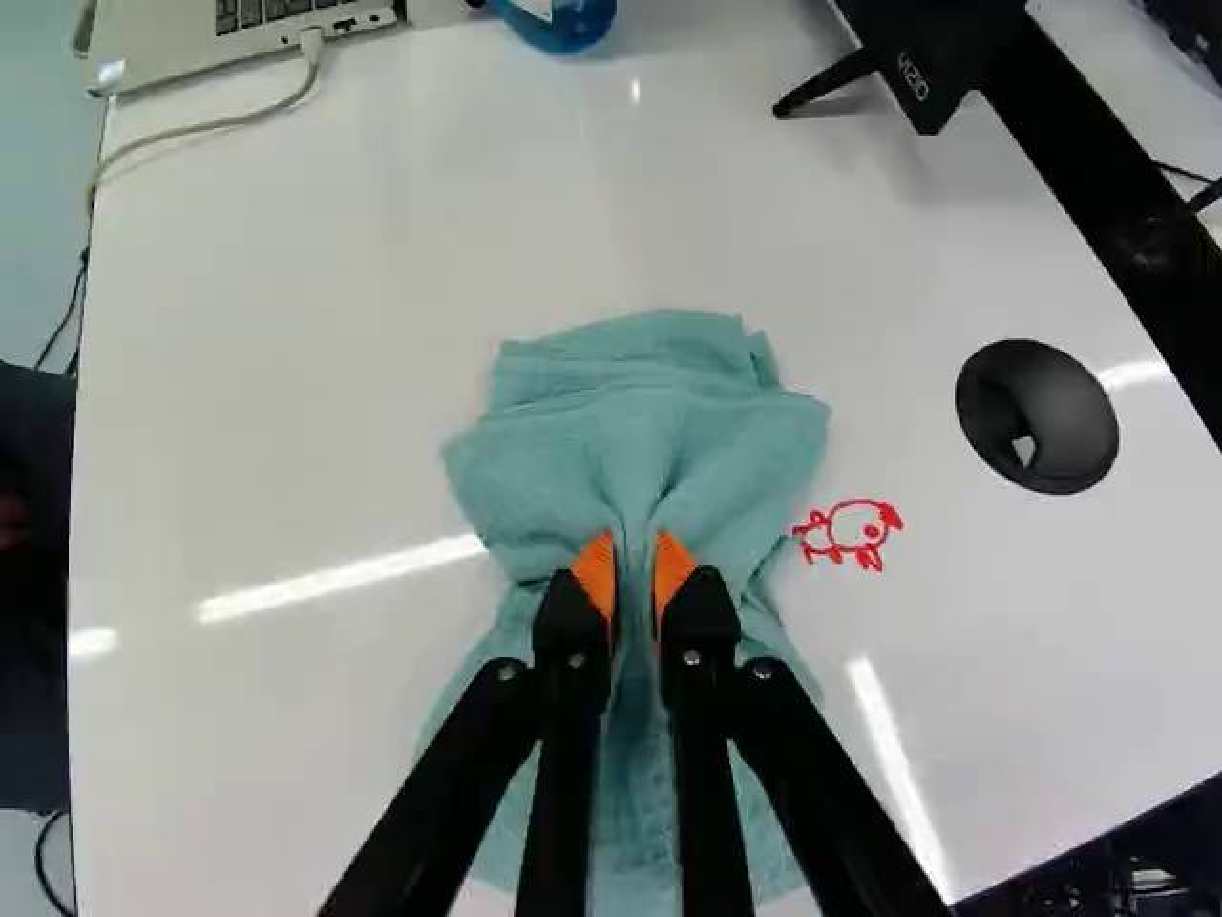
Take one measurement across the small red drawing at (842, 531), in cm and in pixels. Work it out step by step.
Actual size ≈ 4.4 cm
Opposite edges: (797, 526), (887, 537)
Size in the image = √((887 - 797)² + (537 - 526)²) = 91 px
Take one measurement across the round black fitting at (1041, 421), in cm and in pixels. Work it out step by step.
Actual size ≈ 9.1 cm
Opposite edges: (973, 353), (1100, 480)
Size in the image = √((1100 - 973)² + (480 - 353)²) = 180 px
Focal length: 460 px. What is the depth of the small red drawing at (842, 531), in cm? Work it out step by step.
Distance from the camera = focal length · actual size / size in the image = 460 · 4.4 / 91 = 22.2 cm
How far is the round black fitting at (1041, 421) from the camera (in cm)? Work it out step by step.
Distance from the camera = focal length · actual size / size in the image = 460 · 9.1 / 180 = 23.3 cm
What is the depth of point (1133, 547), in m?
0.223
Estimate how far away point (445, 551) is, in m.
0.216
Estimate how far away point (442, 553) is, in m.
0.216
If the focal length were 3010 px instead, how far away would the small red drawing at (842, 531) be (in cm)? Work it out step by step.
Distance from the camera = focal length · actual size / size in the image = 3010 · 4.4 / 91 = 145.5 cm
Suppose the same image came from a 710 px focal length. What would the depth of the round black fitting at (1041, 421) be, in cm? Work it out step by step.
Distance from the camera = focal length · actual size / size in the image = 710 · 9.1 / 180 = 35.9 cm
